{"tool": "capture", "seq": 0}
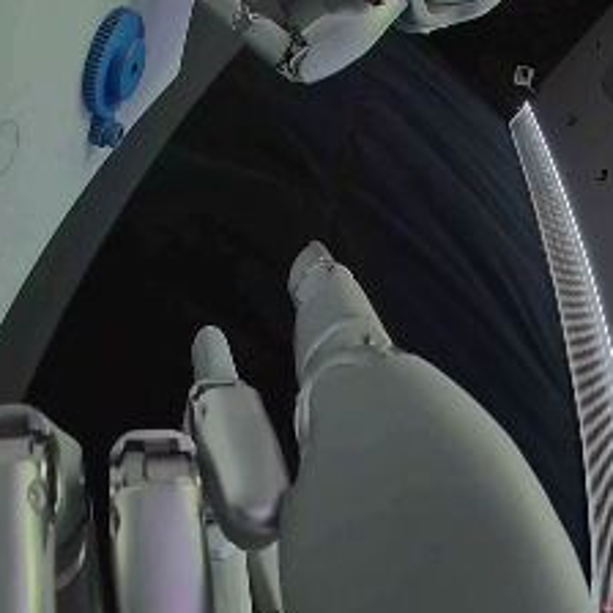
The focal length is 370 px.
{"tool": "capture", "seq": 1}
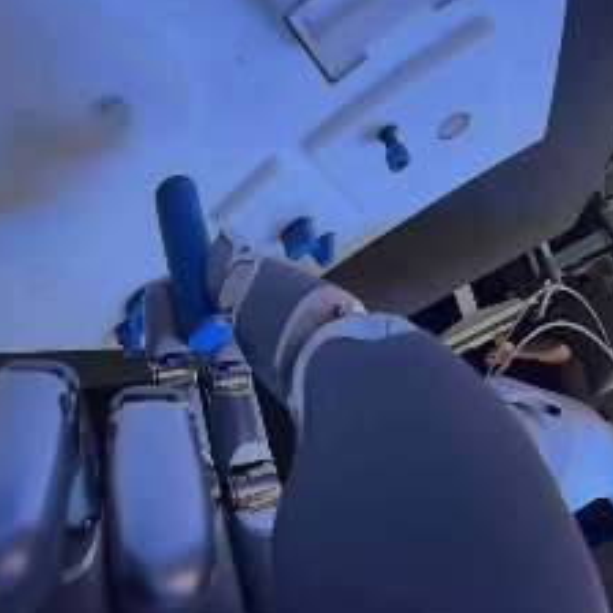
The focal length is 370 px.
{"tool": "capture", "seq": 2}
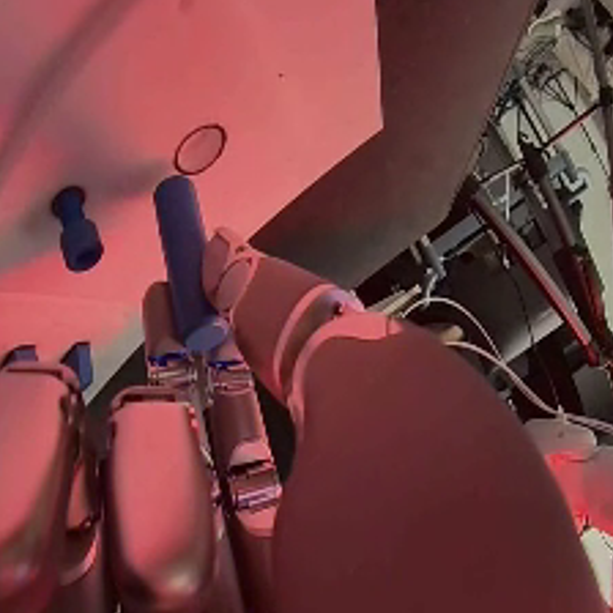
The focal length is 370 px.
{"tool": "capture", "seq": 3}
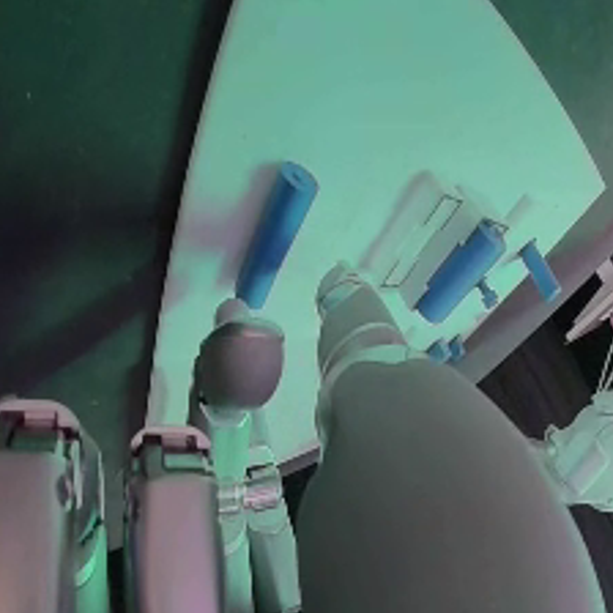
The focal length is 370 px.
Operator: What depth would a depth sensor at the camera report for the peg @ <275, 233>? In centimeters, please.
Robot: 13 cm
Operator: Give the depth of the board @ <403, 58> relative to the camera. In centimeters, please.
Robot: 12 cm
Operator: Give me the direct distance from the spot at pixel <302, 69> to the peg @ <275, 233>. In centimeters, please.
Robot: 5 cm
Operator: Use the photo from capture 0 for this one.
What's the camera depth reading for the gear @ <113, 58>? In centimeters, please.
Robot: 21 cm
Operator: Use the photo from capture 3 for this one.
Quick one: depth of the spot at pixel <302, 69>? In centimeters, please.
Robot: 11 cm
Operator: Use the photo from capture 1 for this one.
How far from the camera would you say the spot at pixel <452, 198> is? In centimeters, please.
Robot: 34 cm
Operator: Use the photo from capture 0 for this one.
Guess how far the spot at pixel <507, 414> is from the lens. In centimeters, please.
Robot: 114 cm
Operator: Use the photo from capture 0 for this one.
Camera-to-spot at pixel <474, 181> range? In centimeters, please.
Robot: 174 cm
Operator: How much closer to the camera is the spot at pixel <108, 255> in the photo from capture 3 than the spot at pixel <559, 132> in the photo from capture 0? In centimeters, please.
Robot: 211 cm
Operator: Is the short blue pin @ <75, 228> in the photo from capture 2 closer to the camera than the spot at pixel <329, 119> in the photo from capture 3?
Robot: Yes
